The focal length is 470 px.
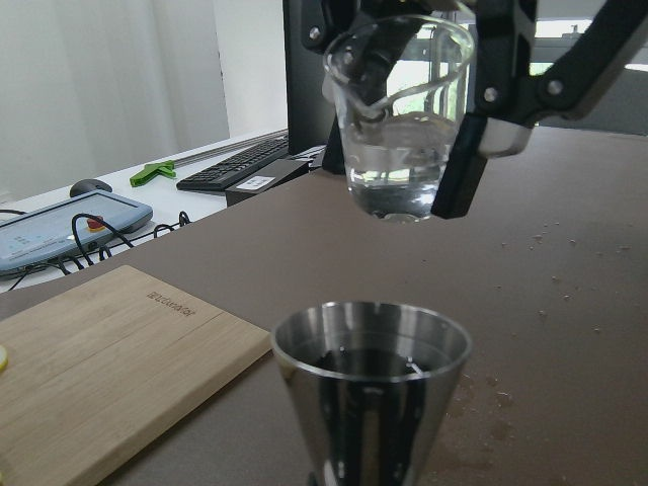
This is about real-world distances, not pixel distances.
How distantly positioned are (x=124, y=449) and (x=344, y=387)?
24.6cm

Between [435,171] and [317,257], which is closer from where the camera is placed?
[435,171]

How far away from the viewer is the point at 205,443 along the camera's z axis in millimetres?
340

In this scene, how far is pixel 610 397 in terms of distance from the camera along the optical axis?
36.2 centimetres

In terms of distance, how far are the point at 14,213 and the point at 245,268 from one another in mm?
742

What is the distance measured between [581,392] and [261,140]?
139.3 cm

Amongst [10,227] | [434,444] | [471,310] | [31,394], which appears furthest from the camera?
[10,227]

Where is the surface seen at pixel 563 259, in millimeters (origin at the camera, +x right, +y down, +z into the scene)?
(284, 17, 560)

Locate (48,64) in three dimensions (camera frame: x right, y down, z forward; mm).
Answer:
(-1327, -871, 2251)

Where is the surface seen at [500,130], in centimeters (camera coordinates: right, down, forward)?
(5.6, -3.6, 14.8)

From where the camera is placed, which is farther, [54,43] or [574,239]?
[54,43]

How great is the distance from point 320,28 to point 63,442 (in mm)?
320

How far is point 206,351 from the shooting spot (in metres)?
0.407

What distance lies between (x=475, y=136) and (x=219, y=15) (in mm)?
2305

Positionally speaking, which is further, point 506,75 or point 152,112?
point 152,112

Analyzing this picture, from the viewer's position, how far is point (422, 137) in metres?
0.154

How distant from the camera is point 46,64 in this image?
7.373 feet

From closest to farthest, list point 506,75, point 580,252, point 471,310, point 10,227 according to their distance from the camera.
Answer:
point 506,75 < point 471,310 < point 580,252 < point 10,227

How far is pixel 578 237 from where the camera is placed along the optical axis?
614 mm

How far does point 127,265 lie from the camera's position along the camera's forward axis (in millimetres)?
559

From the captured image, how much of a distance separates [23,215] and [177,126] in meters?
1.673

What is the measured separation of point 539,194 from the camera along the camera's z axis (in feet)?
2.476

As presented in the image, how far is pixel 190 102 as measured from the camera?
7.925 ft
